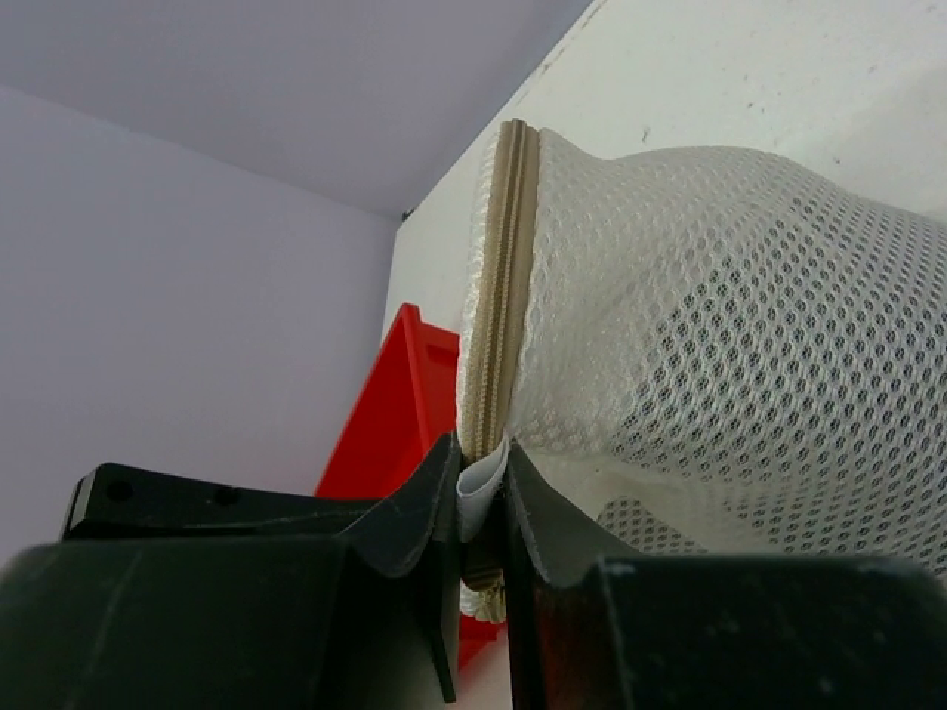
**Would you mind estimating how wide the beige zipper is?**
1.1 cm.

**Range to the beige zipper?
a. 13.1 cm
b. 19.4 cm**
a.

